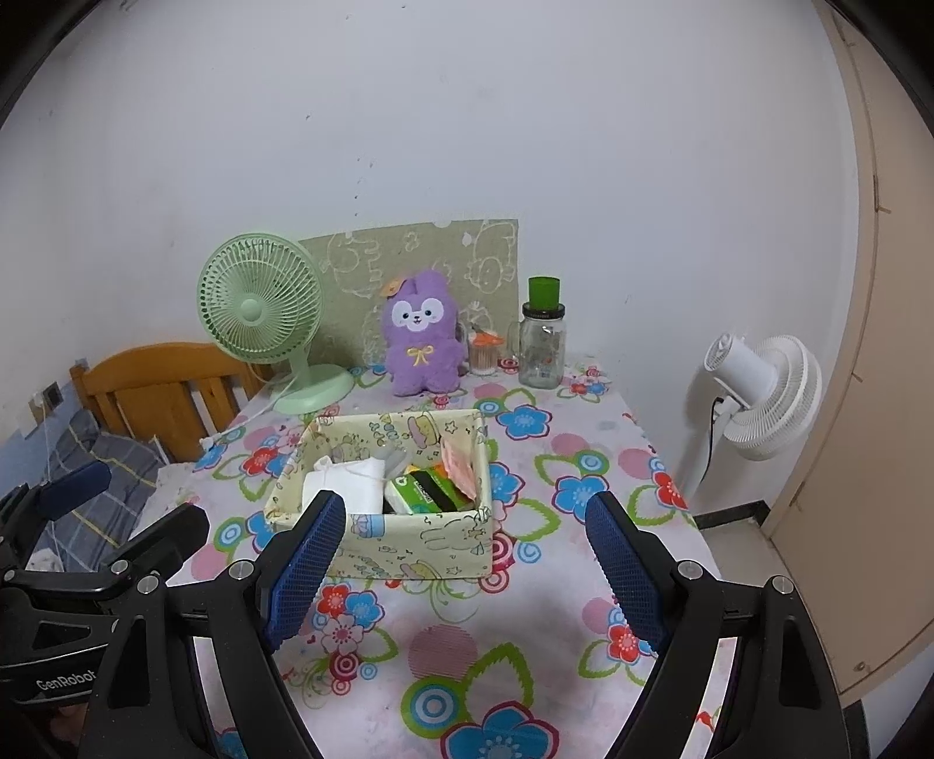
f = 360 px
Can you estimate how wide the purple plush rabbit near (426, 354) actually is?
126 millimeters

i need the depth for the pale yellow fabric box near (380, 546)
274 millimeters

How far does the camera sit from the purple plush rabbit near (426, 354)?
598 millimeters

